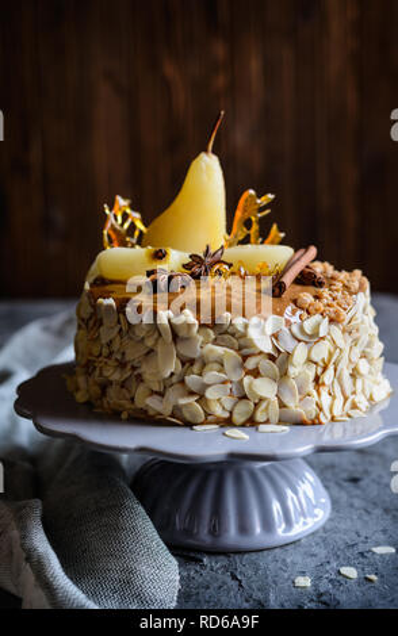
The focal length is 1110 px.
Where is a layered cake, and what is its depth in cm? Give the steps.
Position in the image: (222, 318)
Edges: (87, 283), (382, 361)
Size in pixels = √((382 − 87)² + (361 − 283)²) = 305 px
True size ≈ 16.6 cm
Distance from the camera = focal length × true size / size in pixels = 1110 × 16.6 / 305 = 60.4 cm
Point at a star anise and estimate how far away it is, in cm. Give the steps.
Position in the image: (205, 263)
Edges: (184, 268), (222, 253)
Size in pixels = √((222 − 184)² + (268 − 253)²) = 41 px
True size ≈ 2.3 cm
Distance from the camera = focal length × true size / size in pixels = 1110 × 2.3 / 41 = 62.3 cm
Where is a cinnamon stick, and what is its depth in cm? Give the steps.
Position in the image: (293, 269)
Edges: (272, 295), (313, 245)
Size in pixels = √((313 − 272)² + (295 − 245)²) = 65 px
True size ≈ 3.7 cm
Distance from the camera = focal length × true size / size in pixels = 1110 × 3.7 / 65 = 63.2 cm
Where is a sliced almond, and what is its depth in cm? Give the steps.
Position in the image: (165, 357)
Edges: (163, 338), (165, 376)
Size in pixels = √((165 − 163)² + (376 − 338)²) = 38 px
True size ≈ 2.0 cm
Distance from the camera = focal length × true size / size in pixels = 1110 × 2.0 / 38 = 58.4 cm
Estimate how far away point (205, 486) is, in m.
0.625
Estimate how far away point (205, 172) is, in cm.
65.8
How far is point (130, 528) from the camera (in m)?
0.579
